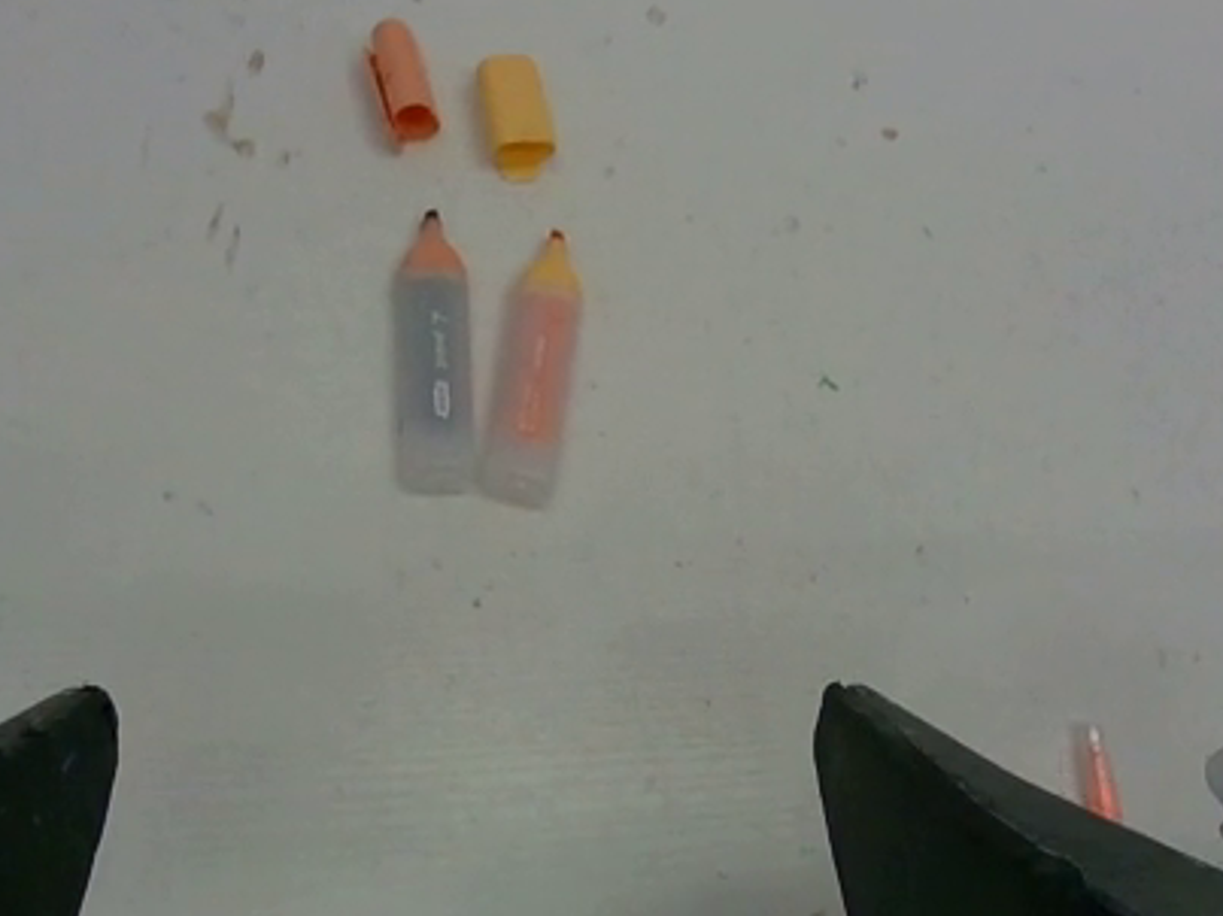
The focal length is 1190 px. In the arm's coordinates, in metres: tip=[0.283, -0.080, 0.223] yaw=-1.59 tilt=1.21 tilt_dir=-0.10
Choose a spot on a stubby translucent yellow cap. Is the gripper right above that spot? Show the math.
Stubby translucent yellow cap: at (511, 80)
Where the gripper would land: (358, 851)
Gap right in the picture ~ 0.039 m
Gap up in the picture ~ 0.270 m
Picture right, in the arm's axes = (cos(yaw), sin(yaw)) = (cos(-1.59), sin(-1.59)) = (-0.019, -1.000)
Picture up, in the arm's axes = (-sin(yaw), cos(yaw)) = (1.000, -0.019)
Move = gap right * picture right + gap up * picture up = 0.039 * (-0.019, -1.000) + 0.270 * (1.000, -0.019) = (0.269, -0.044) m
Goal = tip + move = (0.283, -0.080) + (0.269, -0.044) = (0.552, -0.124) m
Length of the move = sqrt(0.269**2 + (-0.044)**2) = 0.273 m
Lined up (within 0.02 m)? 0.273 >= 0.02, so no
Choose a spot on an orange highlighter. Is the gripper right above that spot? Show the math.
Orange highlighter: at (544, 307)
Where the gripper would land: (358, 851)
Gap right in the picture ~ 0.053 m
Gap up in the picture ~ 0.180 m
Picture right, in the arm's axes = (cos(yaw), sin(yaw)) = (cos(-1.59), sin(-1.59)) = (-0.019, -1.000)
Picture up, in the arm's axes = (-sin(yaw), cos(yaw)) = (1.000, -0.019)
Move = gap right * picture right + gap up * picture up = 0.053 * (-0.019, -1.000) + 0.180 * (1.000, -0.019) = (0.179, -0.056) m
Goal = tip + move = (0.283, -0.080) + (0.179, -0.056) = (0.462, -0.136) m
Length of the move = sqrt(0.179**2 + (-0.056)**2) = 0.188 m
Lined up (within 0.02 m)? 0.188 >= 0.02, so no
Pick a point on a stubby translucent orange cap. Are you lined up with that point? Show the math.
Stubby translucent orange cap: at (396, 65)
Where the gripper would land: (358, 851)
Gap right in the picture ~ -0.003 m
Gap up in the picture ~ 0.267 m
Picture right, in the arm's axes = (cos(yaw), sin(yaw)) = (cos(-1.59), sin(-1.59)) = (-0.019, -1.000)
Picture up, in the arm's axes = (-sin(yaw), cos(yaw)) = (1.000, -0.019)
Move = gap right * picture right + gap up * picture up = -0.003 * (-0.019, -1.000) + 0.267 * (1.000, -0.019) = (0.267, -0.002) m
Goal = tip + move = (0.283, -0.080) + (0.267, -0.002) = (0.550, -0.082) m
Length of the move = sqrt(0.267**2 + (-0.002)**2) = 0.267 m
Lined up (within 0.02 m)? 0.267 >= 0.02, so no
